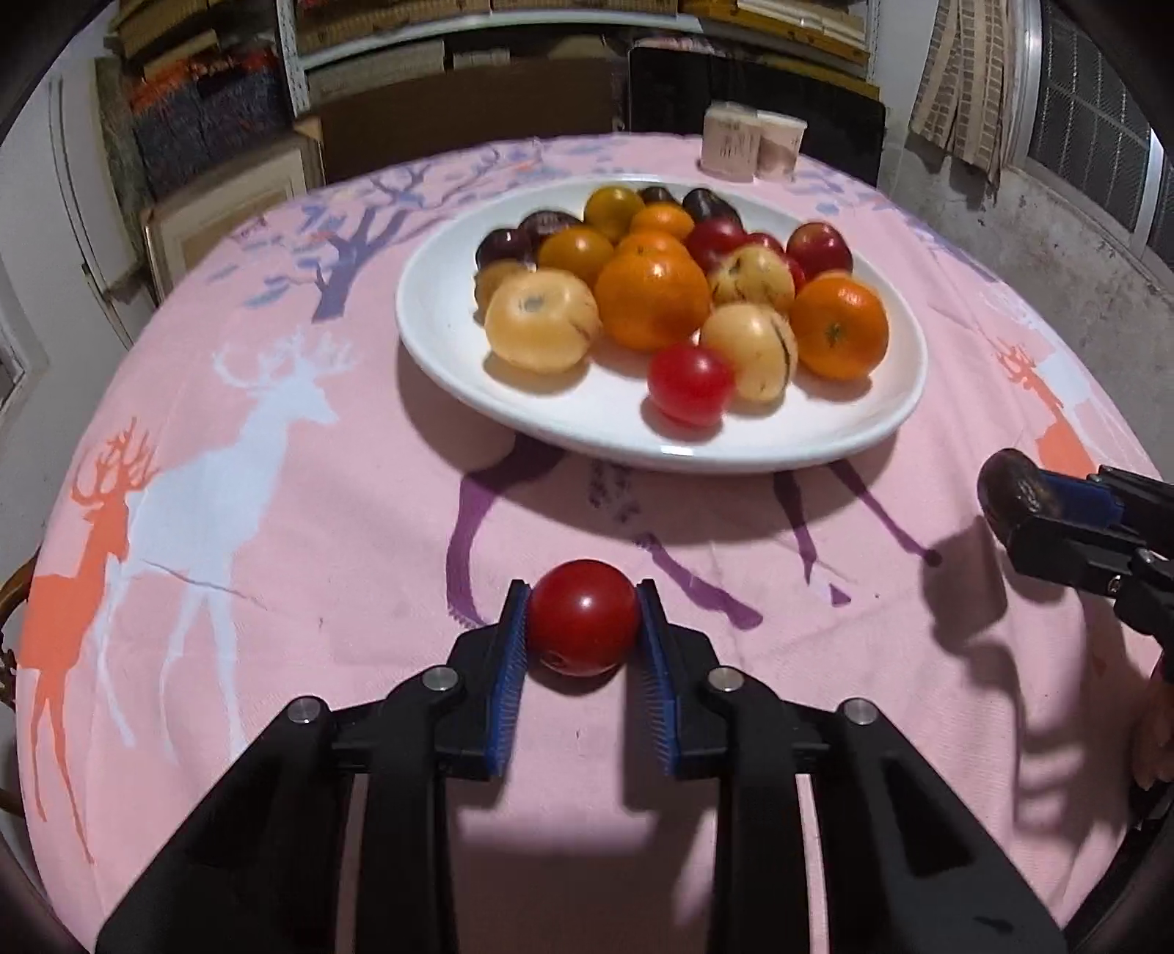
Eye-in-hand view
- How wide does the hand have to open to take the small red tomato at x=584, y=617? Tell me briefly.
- 3 cm wide.
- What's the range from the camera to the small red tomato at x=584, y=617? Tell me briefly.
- 10 cm, roughly.
